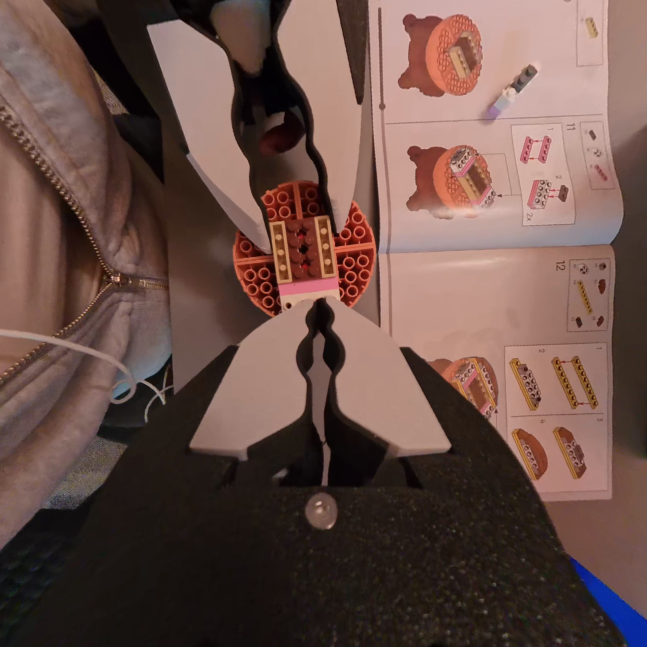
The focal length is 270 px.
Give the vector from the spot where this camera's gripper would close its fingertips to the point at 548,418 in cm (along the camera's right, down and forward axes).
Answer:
(17.6, 8.4, 6.7)

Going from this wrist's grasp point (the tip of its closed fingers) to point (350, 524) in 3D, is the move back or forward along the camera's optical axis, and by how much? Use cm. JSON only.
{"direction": "back", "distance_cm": 9.6}

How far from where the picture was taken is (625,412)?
0.689 feet

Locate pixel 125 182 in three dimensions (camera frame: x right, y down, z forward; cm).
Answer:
(-13.3, -9.4, 18.2)

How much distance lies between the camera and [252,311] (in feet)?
0.683

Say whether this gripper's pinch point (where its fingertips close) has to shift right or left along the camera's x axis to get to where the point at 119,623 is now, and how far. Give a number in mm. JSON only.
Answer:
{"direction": "left", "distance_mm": 27}

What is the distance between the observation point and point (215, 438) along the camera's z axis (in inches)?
2.58

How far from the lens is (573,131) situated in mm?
203

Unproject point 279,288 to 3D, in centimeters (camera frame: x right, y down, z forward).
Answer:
(-2.3, -1.8, 14.5)

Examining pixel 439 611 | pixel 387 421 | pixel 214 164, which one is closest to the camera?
pixel 439 611

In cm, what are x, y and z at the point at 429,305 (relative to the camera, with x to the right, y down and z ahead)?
(8.1, -1.4, 20.8)

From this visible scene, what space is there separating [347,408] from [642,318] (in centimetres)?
27.5

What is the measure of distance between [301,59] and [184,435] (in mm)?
144

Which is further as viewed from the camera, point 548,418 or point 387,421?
point 548,418

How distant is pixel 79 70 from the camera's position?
0.141m

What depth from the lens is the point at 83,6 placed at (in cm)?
17.7

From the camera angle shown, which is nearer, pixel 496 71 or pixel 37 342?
pixel 37 342

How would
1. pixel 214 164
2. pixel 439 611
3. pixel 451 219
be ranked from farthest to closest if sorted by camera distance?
pixel 451 219
pixel 214 164
pixel 439 611

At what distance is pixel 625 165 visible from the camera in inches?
8.04

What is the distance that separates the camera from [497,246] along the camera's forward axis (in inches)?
8.11

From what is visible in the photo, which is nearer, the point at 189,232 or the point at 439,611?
the point at 439,611

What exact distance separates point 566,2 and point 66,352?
411 mm

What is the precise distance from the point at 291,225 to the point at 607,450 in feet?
0.949

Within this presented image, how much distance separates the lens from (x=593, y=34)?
0.201 m

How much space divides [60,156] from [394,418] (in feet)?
0.603

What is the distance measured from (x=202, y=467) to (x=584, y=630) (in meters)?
0.069

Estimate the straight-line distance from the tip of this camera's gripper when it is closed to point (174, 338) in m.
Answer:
0.132
